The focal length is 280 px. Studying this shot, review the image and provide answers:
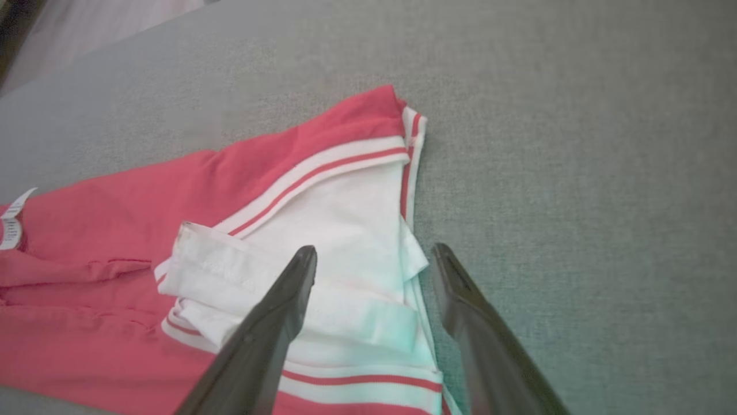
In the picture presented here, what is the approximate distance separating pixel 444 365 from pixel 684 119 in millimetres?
177

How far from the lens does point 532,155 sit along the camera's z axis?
0.150 meters

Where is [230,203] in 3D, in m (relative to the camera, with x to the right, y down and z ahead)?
(-0.084, -0.016, 0.172)

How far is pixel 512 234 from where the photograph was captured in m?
0.143

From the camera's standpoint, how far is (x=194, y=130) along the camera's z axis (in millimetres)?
213

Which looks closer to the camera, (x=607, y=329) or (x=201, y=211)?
(x=607, y=329)

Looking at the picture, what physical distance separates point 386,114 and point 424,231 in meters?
0.068

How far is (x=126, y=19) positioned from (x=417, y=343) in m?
1.669

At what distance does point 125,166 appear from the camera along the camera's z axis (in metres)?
0.225

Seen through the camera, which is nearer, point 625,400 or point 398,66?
point 625,400

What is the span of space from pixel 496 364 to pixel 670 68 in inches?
7.88

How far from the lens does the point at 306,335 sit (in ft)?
0.461

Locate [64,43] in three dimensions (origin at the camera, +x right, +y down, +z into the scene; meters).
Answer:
(-1.416, -0.871, 1.218)

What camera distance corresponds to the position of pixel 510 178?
150 mm

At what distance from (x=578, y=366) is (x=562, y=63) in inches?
6.45

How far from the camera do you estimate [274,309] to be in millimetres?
79

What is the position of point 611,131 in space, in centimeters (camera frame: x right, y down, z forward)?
(12.7, -5.2, 14.4)

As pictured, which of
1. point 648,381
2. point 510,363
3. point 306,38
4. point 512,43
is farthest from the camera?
point 306,38

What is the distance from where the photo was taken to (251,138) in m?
0.178

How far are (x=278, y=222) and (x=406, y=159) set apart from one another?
0.080m

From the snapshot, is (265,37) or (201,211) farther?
(265,37)

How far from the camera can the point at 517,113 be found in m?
0.158

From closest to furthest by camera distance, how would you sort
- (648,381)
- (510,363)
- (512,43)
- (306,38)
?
(510,363), (648,381), (512,43), (306,38)
